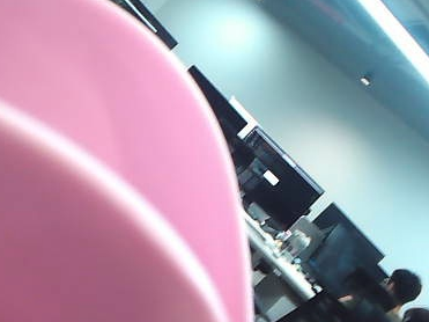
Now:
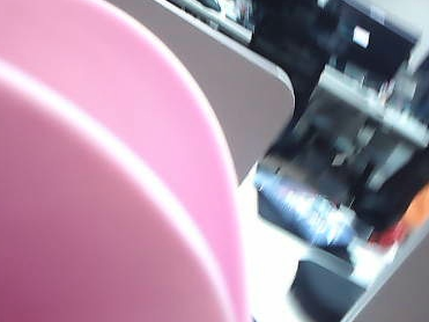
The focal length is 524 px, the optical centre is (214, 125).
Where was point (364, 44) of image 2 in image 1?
[273, 184]
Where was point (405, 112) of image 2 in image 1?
[298, 258]
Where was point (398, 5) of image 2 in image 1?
[309, 155]
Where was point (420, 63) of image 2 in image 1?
[319, 213]
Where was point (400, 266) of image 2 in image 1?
out of view
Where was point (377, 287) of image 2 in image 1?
out of view
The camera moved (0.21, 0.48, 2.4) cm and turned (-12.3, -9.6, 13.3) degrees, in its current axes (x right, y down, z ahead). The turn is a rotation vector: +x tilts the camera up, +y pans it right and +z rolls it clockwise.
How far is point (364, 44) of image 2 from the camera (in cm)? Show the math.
Match in image 1: (273, 184)
Lens distortion: small
With the camera's turn undone = (273, 184) rotated by (12.3, 9.6, -13.3) degrees = (364, 46)
Shift in y = 46 − 44 = 2 px, too small to triangulate
Estimated depth ≈ 377.9 cm
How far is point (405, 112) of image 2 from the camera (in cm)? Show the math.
Match in image 1: (298, 258)
Lens distortion: small
With the camera's turn undone = (298, 258) rotated by (12.3, 9.6, -13.3) degrees = (404, 113)
Shift in x = 404 − 405 = -1 px, too small to triangulate
Estimated depth ≈ 407.6 cm
